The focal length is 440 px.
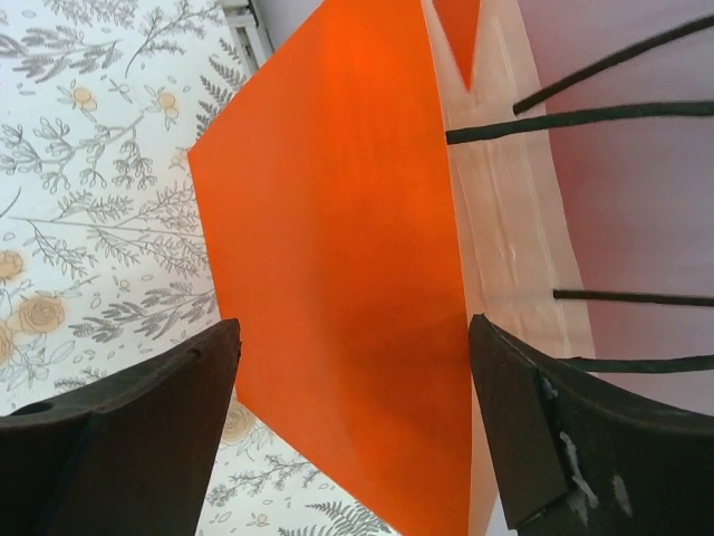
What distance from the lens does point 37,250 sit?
1.011 ft

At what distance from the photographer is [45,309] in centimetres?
30.9

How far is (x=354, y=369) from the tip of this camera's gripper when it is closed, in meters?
0.040

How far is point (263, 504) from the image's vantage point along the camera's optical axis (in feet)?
1.226

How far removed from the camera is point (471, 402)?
143mm

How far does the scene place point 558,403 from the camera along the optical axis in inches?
3.30

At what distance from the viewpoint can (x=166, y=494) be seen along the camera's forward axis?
0.304 feet

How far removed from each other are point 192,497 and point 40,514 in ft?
0.169

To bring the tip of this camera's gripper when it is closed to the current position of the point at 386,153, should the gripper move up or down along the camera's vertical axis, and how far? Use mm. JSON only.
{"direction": "up", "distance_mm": 60}

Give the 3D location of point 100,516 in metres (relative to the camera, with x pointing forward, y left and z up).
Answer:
(0.071, 0.042, -0.040)

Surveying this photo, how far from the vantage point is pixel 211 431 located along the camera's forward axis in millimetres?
120

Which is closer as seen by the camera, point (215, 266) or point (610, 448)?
point (610, 448)

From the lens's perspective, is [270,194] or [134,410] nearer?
[134,410]

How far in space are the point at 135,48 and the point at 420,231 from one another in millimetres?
315

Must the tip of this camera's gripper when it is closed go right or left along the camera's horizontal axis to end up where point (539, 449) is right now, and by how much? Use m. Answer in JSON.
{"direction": "right", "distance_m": 0.040}

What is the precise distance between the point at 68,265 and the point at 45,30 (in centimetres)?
17.0

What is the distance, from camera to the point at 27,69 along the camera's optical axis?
308mm

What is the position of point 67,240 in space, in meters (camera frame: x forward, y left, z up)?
(0.316, 0.211, 0.023)

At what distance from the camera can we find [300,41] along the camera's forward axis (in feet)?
0.574

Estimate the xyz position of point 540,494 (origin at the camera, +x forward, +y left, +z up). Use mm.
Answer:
(91, -38, -46)

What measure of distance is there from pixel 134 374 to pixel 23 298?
0.919 ft

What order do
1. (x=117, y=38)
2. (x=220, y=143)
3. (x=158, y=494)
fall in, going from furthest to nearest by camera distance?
1. (x=117, y=38)
2. (x=220, y=143)
3. (x=158, y=494)

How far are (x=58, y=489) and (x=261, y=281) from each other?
0.199m

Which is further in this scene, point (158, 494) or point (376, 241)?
point (376, 241)

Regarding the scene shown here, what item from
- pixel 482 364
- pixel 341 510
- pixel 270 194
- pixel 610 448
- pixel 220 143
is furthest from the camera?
pixel 341 510

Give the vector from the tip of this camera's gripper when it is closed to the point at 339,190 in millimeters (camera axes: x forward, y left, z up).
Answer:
(19, 5, 51)
